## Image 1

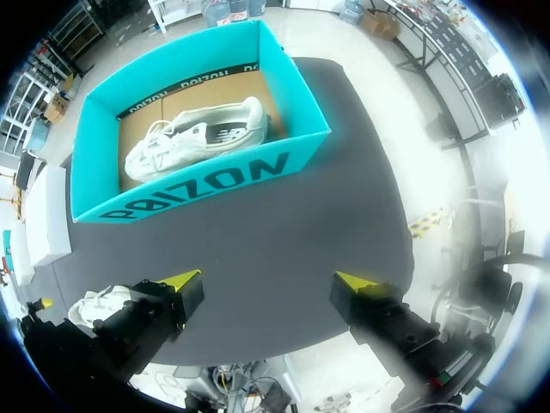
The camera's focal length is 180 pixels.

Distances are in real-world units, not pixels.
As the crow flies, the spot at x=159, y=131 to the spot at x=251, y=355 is 18.9 inches.
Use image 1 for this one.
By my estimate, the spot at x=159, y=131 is 9.4 inches from the camera.
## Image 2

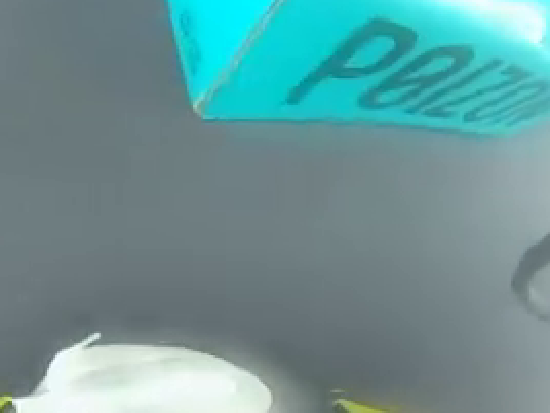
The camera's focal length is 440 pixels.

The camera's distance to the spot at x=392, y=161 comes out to 14.3 inches.
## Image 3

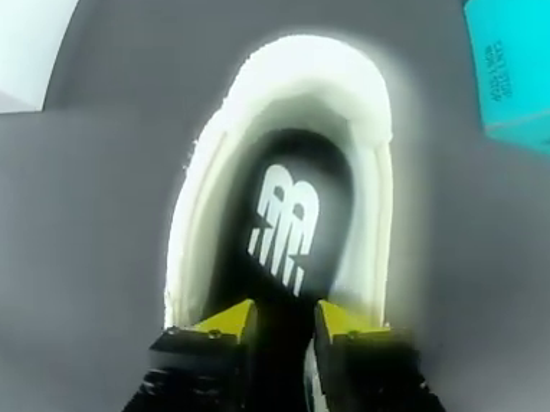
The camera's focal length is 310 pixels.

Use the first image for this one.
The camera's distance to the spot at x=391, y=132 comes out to 47.3 inches.
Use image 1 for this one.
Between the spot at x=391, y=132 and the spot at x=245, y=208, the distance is 60.3 inches.
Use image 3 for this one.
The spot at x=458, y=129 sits 7.5 inches from the camera.
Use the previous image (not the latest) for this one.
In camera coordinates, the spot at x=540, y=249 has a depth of 18.6 inches.
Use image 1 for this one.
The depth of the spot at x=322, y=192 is 13.3 inches.
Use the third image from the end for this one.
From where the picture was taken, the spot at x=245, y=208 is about 13.0 inches away.
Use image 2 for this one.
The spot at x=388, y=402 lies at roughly 12.2 inches from the camera.
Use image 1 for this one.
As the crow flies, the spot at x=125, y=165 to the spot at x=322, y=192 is 15.5 inches.
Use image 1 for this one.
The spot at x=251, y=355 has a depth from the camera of 12.1 inches.
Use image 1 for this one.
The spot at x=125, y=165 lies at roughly 10.5 inches from the camera.
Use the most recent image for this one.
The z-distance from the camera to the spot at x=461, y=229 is 7.6 inches.
